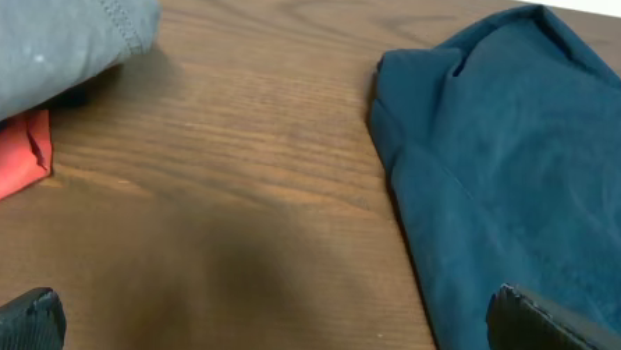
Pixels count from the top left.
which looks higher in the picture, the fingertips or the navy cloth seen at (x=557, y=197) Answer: The navy cloth seen at (x=557, y=197)
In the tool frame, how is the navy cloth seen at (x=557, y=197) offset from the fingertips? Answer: Right 21.5 cm; down 11.3 cm; forward 22.4 cm
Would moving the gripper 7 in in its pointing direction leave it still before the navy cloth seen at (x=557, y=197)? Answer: Yes
